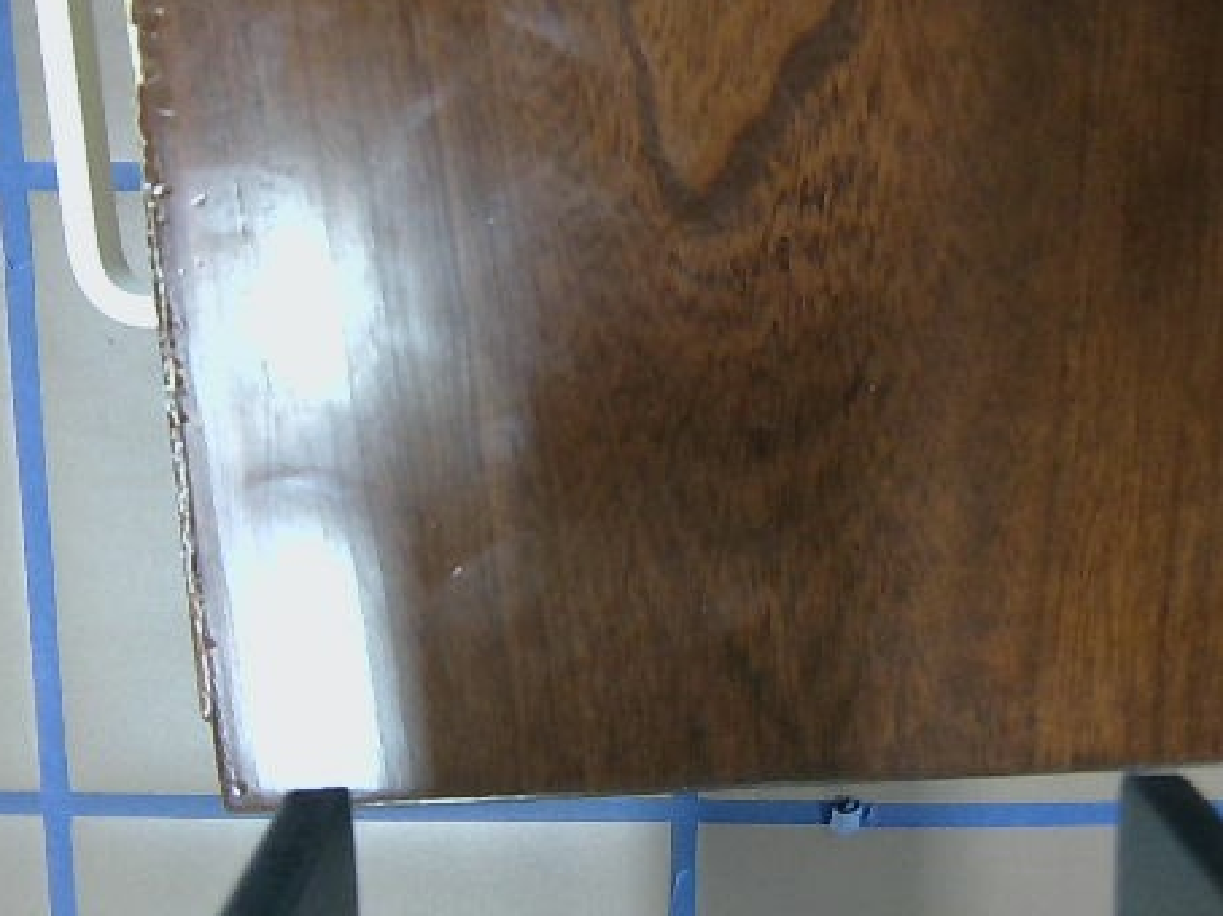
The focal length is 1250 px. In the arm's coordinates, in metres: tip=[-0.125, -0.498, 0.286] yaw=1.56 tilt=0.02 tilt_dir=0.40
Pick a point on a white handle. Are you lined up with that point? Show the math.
White handle: pixel (103, 273)
Spot straight below the gripper: (693, 603)
Gap right in the picture: about -0.130 m
Gap up in the picture: about 0.063 m
Picture right, in the arm's axes = (cos(yaw), sin(yaw)) = (cos(1.56), sin(1.56)) = (0.011, 1.000)
Picture up, in the arm's axes = (-sin(yaw), cos(yaw)) = (-1.000, 0.011)
Move = gap right * picture right + gap up * picture up = -0.130 * (0.011, 1.000) + 0.063 * (-1.000, 0.011) = (-0.064, -0.129) m
Goal = tip + move = (-0.125, -0.498) + (-0.064, -0.129) = (-0.189, -0.627) m
Distance to move = sqrt((-0.064)^2 + (-0.129)^2) = 0.144 m
Lined up (within 0.02 m)? 0.144 >= 0.02, so no
